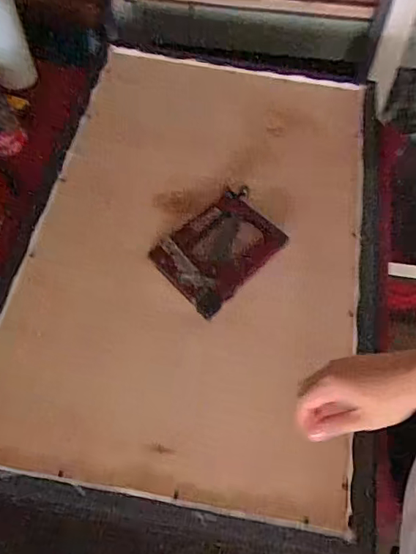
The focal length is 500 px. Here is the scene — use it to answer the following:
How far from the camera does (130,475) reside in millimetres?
546

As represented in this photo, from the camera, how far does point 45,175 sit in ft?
2.61

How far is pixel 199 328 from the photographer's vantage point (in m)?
0.66

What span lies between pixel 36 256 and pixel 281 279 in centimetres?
34.6

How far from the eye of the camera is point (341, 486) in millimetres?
555

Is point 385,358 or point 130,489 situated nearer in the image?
point 385,358

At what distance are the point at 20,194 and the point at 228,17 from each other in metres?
0.60

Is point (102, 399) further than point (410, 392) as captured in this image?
Yes

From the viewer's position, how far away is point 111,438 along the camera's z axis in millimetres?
579

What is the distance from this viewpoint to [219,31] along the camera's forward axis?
1103 millimetres

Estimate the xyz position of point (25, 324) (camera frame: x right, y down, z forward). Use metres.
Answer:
(-0.242, 0.064, 0.656)

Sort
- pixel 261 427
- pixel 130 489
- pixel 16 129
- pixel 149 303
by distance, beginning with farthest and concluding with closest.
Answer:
1. pixel 16 129
2. pixel 149 303
3. pixel 261 427
4. pixel 130 489

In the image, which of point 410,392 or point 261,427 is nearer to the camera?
point 410,392

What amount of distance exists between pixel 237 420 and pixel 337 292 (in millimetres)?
227

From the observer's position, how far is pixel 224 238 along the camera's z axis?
26.86 inches

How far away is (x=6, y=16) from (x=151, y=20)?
406 millimetres

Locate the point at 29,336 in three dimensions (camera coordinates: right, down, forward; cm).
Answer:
(-23.4, 7.9, 64.9)

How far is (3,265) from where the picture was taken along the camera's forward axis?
27.86 inches

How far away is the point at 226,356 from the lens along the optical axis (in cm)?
64.7

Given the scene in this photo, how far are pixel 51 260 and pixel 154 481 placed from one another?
1.113ft

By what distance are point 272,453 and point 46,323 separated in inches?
13.17

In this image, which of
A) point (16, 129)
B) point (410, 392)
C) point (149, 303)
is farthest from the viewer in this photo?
point (16, 129)

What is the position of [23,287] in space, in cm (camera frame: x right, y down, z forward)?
(-25.3, 1.6, 67.9)
